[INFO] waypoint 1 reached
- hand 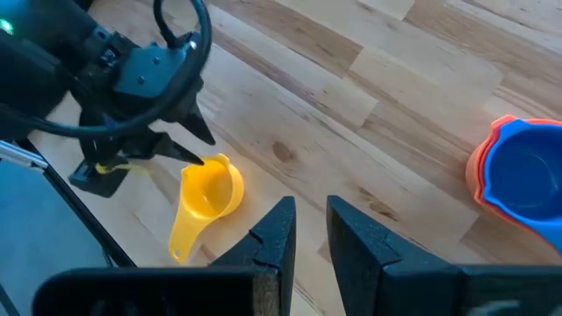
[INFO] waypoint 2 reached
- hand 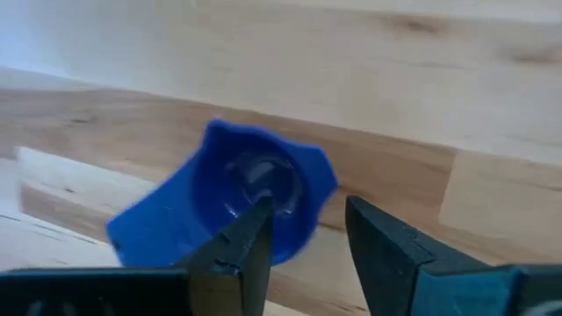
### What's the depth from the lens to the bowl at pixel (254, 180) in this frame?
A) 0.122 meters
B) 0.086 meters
A)

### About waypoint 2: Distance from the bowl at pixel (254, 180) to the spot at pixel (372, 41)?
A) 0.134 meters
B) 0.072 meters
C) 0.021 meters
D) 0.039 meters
B)

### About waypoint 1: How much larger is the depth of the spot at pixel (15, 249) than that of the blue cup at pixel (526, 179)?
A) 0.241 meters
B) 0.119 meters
A)

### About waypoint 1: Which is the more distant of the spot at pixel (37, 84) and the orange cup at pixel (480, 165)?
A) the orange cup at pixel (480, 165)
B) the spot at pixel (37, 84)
A)

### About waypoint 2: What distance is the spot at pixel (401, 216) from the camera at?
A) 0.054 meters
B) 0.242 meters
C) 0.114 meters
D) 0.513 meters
C)

